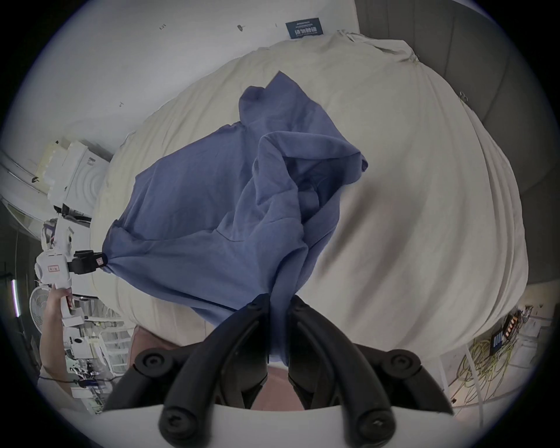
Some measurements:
Input: Looking at this photo, is the point at 313,341 farther from the camera than the point at 345,262?
Output: no
Input: depth of the point at 362,102
Answer in a sentence.
Output: The point at 362,102 has a depth from the camera of 0.223 metres.
Input: Less than 0.3 metres from the camera: is that where the point at 367,311 is?
Output: yes
Input: What's the camera's distance to the point at 155,302? Answer in a sentence.
Output: The point at 155,302 has a depth from the camera of 0.284 metres.
